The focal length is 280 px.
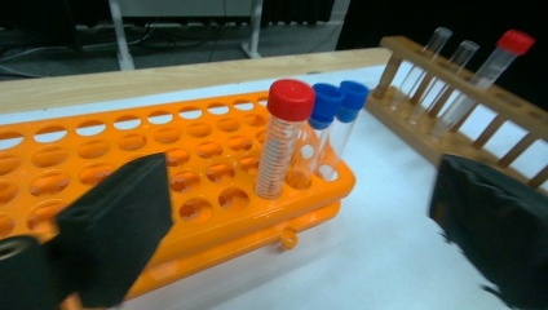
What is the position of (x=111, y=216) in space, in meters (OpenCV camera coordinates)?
(-0.035, 0.013, 0.060)

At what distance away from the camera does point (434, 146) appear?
0.298 metres

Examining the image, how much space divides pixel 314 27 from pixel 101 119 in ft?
8.248

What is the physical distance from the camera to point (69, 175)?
6.25 inches

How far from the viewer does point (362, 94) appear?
0.149 m

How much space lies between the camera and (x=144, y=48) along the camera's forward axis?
166.7cm

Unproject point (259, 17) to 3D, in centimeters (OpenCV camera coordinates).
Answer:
(-8.8, -81.3, 164.4)

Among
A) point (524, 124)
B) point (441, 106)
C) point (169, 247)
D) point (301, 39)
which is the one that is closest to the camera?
point (169, 247)

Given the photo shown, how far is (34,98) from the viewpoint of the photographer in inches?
11.82

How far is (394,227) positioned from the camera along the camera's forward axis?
0.753 ft

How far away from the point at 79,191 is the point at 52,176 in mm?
22

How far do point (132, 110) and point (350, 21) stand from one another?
54.61 inches

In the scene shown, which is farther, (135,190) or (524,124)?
(524,124)

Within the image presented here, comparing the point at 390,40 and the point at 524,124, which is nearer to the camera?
the point at 524,124

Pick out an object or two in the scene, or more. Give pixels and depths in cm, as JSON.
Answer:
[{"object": "orange rack", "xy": [194, 175], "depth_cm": 17.5}, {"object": "red-capped tube", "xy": [282, 138], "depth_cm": 13.5}]

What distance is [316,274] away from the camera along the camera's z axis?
0.190 m

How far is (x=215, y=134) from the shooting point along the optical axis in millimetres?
203

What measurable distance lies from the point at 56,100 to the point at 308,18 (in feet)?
7.917
